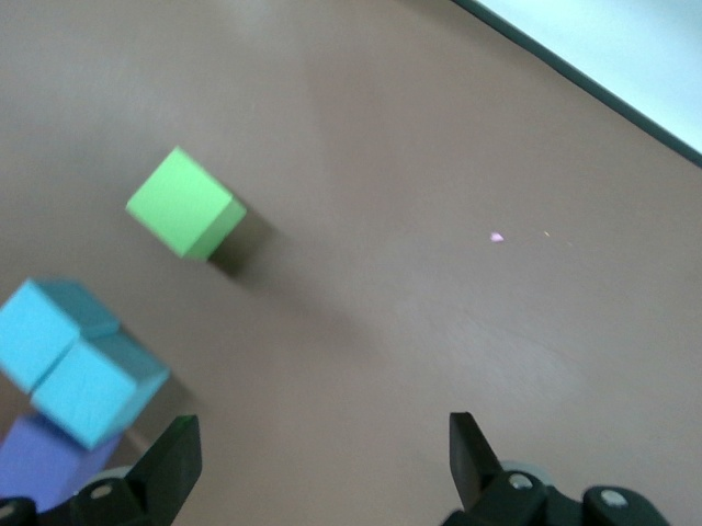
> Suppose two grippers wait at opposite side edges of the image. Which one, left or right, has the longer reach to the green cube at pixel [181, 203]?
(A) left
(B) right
B
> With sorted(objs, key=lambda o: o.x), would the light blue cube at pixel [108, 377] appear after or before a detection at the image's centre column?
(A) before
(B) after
A
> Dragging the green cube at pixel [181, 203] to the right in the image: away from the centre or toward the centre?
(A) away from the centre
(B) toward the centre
B
